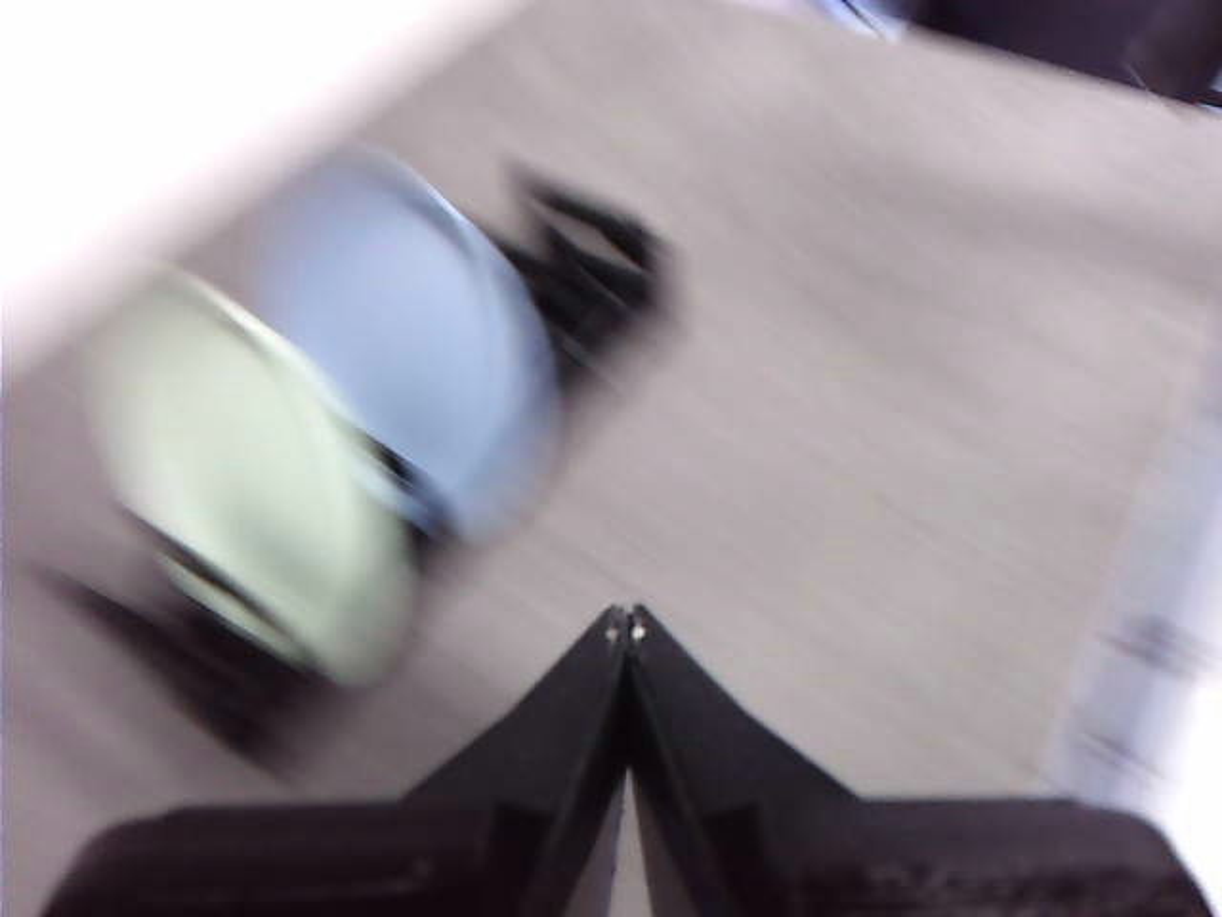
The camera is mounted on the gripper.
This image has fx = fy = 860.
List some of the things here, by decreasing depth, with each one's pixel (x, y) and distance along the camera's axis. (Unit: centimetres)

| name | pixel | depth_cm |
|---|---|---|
| light blue plate | [432, 341] | 50.7 |
| light green plate | [212, 428] | 48.5 |

